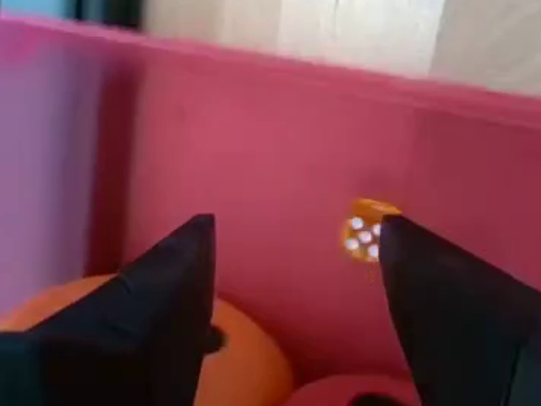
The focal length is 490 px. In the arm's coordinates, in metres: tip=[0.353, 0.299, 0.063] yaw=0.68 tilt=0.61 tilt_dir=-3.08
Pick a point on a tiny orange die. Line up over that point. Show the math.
Tiny orange die: at (363, 233)
Where the gripper would land: (357, 211)
Gap right in the picture ≈ 0.002 m
Gap up in the picture ≈ -0.007 m
Picture right, in the arm's axes = (cos(yaw), sin(yaw)) = (cos(0.68), sin(0.68)) = (0.778, 0.629)
Picture up, in the arm's axes = (-sin(yaw), cos(yaw)) = (-0.629, 0.778)
Move = gap right × picture right + gap up × picture up = 0.002 × (0.778, 0.629) + (-0.007) × (-0.629, 0.778) = (0.006, -0.004) m
New position = tip + move = (0.353, 0.299) + (0.006, -0.004) = (0.359, 0.295) m
Distance to move = √(0.006² + (-0.004)²) = 0.007 m
Lined up to begin with (within 0.02 m)? 0.007 < 0.02, so yes
